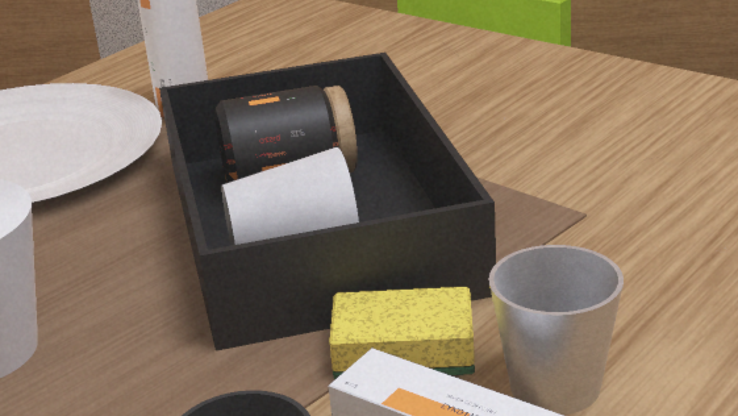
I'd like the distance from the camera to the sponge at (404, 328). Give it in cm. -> 77.5
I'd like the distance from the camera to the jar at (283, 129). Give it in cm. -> 97.4
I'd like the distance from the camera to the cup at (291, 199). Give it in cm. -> 85.3
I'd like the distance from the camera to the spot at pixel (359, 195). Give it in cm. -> 100.1
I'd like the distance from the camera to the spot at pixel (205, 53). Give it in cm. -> 133.1
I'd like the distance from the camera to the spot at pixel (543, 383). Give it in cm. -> 72.5
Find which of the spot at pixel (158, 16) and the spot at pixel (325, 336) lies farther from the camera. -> spot at pixel (158, 16)
